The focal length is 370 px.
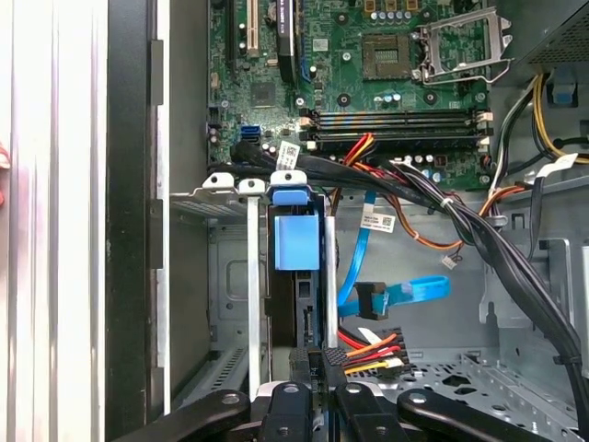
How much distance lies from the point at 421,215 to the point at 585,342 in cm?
16.8

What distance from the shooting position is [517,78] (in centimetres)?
30.9

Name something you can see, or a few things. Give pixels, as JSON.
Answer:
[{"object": "blue flat cable", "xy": [399, 293]}]

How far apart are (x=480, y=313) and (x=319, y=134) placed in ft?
0.618

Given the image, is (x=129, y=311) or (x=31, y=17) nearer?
(x=129, y=311)

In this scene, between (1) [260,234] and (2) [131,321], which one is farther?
(1) [260,234]

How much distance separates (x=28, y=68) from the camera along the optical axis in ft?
1.154

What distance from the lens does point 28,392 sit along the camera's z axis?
337 millimetres

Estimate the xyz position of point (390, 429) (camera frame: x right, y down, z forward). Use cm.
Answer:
(2.3, 4.8, 8.4)

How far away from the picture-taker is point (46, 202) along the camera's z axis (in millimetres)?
345

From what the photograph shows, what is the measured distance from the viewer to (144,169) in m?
0.163

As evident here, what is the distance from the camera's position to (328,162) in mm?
242

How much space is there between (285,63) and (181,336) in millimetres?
205

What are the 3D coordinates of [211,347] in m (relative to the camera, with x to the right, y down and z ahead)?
(-0.072, 0.108, 0.322)

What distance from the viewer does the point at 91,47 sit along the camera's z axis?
0.350m

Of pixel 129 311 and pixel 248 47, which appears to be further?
pixel 248 47

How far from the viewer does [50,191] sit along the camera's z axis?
0.345m

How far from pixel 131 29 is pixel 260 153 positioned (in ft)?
0.361
